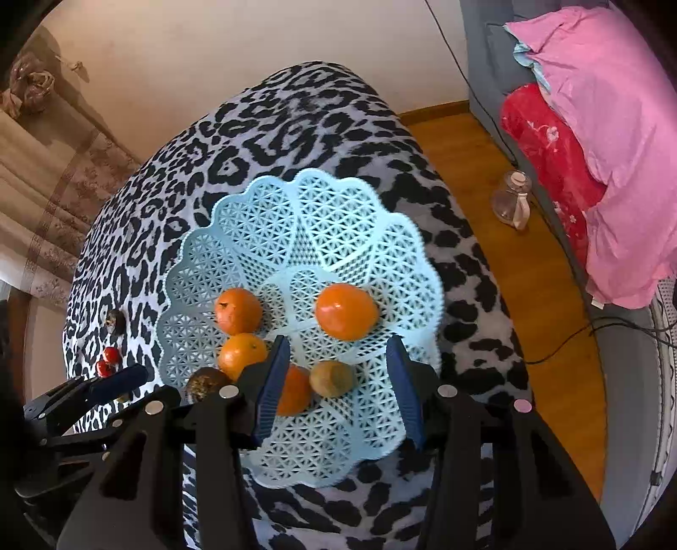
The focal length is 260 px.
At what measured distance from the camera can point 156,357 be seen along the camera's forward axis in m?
0.243

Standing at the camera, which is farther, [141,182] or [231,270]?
[141,182]

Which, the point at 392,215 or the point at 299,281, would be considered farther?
the point at 299,281

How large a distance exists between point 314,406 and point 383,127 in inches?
10.69

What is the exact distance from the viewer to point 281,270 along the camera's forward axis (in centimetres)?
22.1

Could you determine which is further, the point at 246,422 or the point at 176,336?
the point at 176,336

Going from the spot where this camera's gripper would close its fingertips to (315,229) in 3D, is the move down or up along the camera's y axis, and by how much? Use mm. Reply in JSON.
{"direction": "up", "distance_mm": 75}

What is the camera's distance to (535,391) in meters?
0.619

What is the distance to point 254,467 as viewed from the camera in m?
0.131

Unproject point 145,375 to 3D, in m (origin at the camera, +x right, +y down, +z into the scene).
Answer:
(-0.155, 0.080, 0.160)

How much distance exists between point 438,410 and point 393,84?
4.247ft

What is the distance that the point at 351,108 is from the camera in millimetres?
263

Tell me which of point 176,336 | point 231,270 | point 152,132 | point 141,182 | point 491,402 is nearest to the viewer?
point 491,402

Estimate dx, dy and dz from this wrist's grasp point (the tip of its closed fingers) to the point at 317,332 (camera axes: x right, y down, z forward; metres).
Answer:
(-0.015, 0.005, 0.064)

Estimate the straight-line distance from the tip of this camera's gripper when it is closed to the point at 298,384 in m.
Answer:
0.054

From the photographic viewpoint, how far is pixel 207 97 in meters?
0.843

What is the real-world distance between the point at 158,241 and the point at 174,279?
0.491ft

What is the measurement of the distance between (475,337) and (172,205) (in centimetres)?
39.2

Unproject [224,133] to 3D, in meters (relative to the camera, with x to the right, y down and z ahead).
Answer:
(-0.173, -0.225, 0.333)

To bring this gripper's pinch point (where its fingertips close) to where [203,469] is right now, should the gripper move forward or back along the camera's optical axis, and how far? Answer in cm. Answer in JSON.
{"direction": "back", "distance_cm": 8.5}

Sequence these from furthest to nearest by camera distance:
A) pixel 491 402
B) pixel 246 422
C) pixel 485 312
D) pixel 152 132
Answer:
pixel 152 132, pixel 485 312, pixel 491 402, pixel 246 422

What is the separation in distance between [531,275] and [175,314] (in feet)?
3.320

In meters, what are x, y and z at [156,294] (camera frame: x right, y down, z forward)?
(-0.225, 0.021, 0.271)

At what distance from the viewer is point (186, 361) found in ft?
0.605

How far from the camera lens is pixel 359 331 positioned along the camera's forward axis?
162 millimetres

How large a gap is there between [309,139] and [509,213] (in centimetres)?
86.3

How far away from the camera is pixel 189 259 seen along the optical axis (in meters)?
0.201
